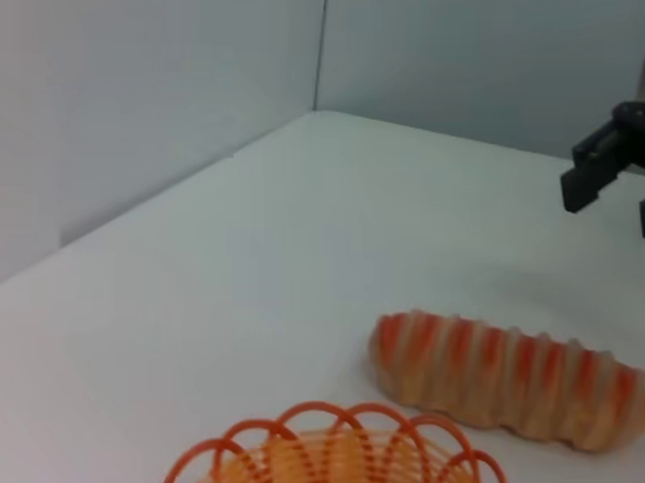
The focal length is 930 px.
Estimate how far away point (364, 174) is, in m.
0.78
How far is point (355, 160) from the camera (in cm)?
81.3
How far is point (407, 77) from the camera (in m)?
0.93
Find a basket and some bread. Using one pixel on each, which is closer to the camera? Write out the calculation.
Basket: at (329, 460), depth ~ 38.5 cm
Bread: at (512, 381), depth ~ 45.3 cm
Comparison: 38.5 < 45.3
Closer to the camera: basket
